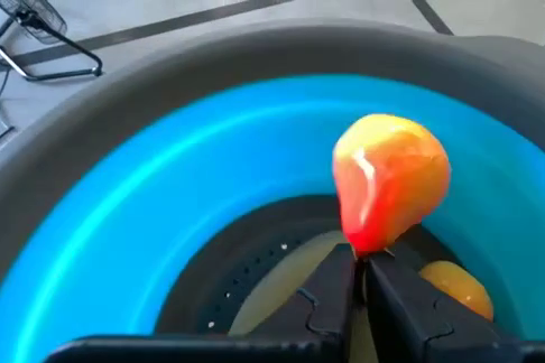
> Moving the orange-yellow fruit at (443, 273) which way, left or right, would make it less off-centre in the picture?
left
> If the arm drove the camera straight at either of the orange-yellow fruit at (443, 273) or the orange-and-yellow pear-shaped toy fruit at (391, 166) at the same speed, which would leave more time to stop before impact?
the orange-yellow fruit
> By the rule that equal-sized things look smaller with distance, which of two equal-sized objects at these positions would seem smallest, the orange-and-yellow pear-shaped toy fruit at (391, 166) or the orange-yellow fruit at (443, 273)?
the orange-yellow fruit
